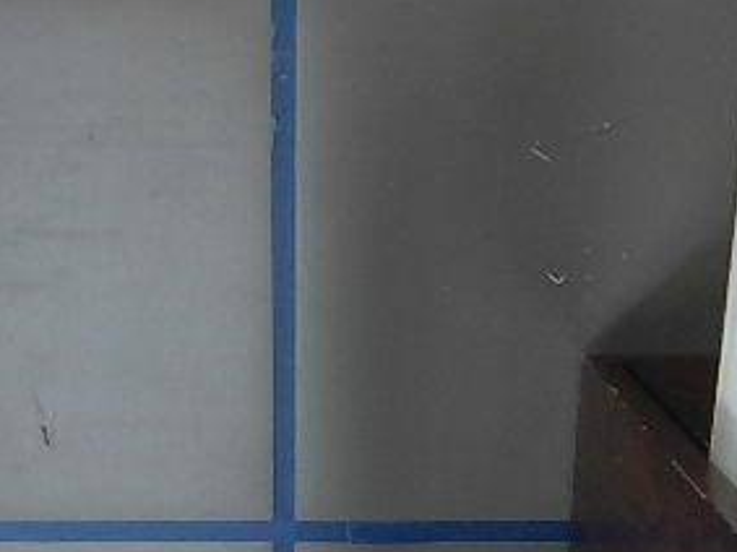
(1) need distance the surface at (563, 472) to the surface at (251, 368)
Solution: ~14.2 cm
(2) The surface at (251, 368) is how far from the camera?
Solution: ~50.8 cm
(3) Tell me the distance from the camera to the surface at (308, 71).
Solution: ~48.6 cm
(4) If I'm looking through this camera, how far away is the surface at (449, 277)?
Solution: ~50.5 cm
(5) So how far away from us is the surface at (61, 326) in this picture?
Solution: ~50.0 cm
